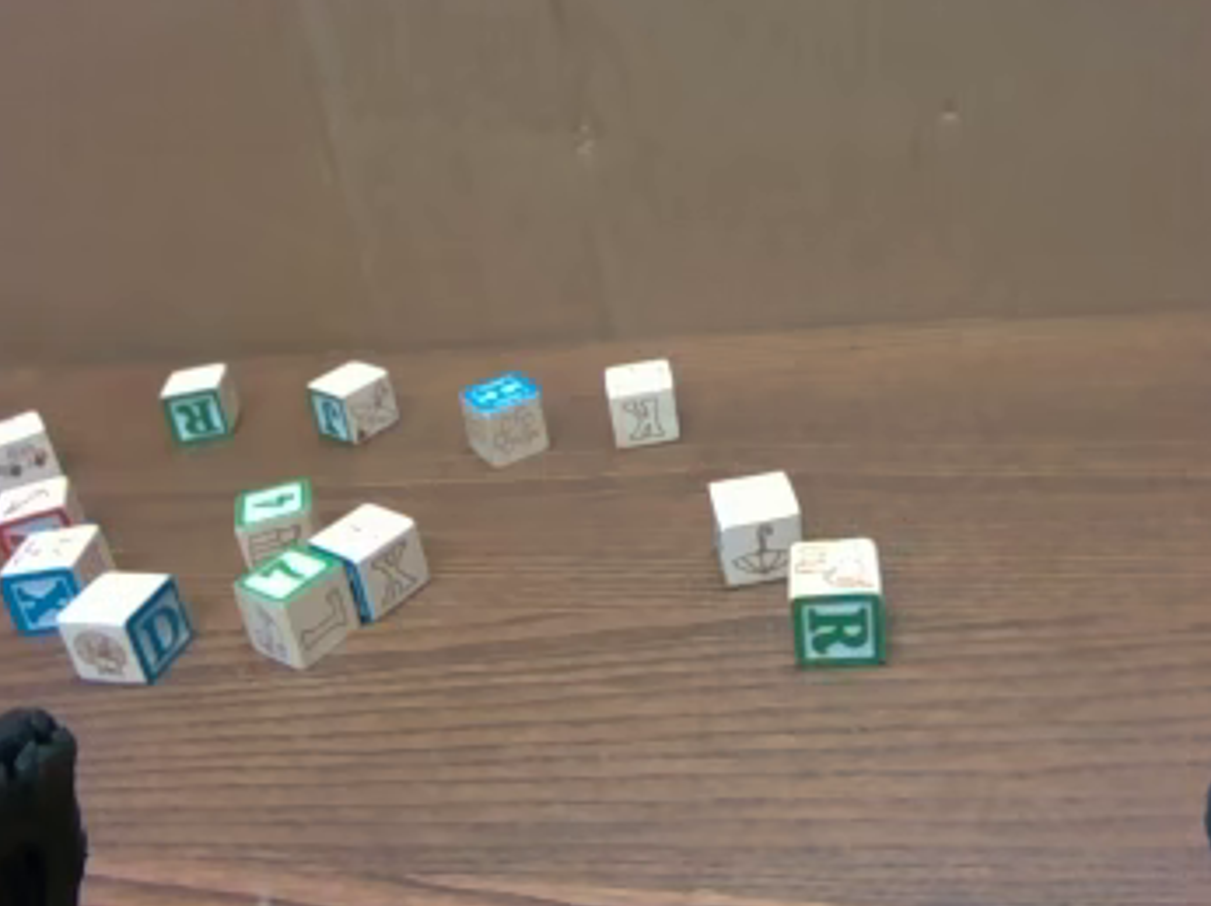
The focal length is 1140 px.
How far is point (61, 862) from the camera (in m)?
0.090
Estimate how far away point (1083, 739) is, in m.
0.335
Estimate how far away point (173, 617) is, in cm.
42.9
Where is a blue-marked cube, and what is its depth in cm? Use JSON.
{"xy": [64, 557], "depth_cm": 45.3}
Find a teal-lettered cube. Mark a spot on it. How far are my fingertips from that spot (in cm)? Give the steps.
Where the fingertips would meet: pixel (669, 775), depth: about 9.5 cm
Teal-lettered cube: pixel (834, 568), depth: about 37.8 cm
Forward = object depth - fingertip depth = 37.8 - 9.5 = 28.3 cm
Right of the fingertips: about 5.4 cm
Down from the fingertips: about 3.5 cm
Distance = sqrt(forward^2 + right^2 + down^2) = sqrt(28.3^2 + 5.4^2 + 3.5^2) = 29.0 cm
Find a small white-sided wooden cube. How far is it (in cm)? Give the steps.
Location: (757, 505)
Opposite edges: (751, 475), (766, 579)
Span in the image = sqrt((766 - 751)^2 + (579 - 475)^2) = 105 px
True span: about 3.9 cm
Distance from the camera = focal length * true span / span in the image = 1140 * 3.9 / 105 = 42.3 cm
